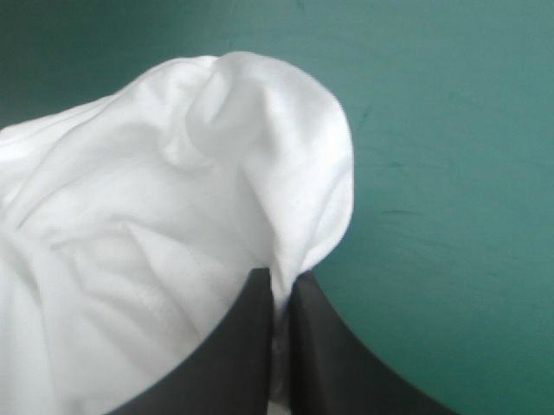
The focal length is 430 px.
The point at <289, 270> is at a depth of 11.5 cm.
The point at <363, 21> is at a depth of 18.4 cm.
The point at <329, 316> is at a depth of 9.2 cm.
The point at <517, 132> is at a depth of 19.5 cm.
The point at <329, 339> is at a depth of 8.2 cm.
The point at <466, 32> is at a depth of 18.7 cm.
